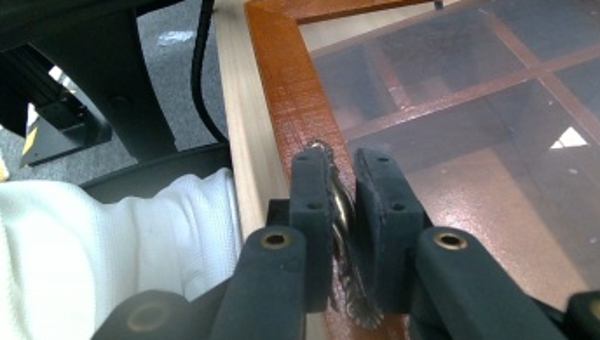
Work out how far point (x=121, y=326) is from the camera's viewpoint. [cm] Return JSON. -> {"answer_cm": 5.5}
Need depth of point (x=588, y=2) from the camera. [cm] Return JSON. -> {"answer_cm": 20.6}
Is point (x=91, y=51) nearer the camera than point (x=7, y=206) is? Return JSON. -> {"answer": false}
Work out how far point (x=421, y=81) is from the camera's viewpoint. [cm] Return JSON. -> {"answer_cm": 18.9}
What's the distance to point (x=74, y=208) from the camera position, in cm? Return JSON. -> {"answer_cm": 29.7}
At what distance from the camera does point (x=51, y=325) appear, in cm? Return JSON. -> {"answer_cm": 23.0}
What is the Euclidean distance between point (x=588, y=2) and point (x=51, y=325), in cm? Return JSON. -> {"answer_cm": 36.3}
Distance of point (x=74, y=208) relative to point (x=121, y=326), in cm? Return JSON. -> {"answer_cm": 28.4}
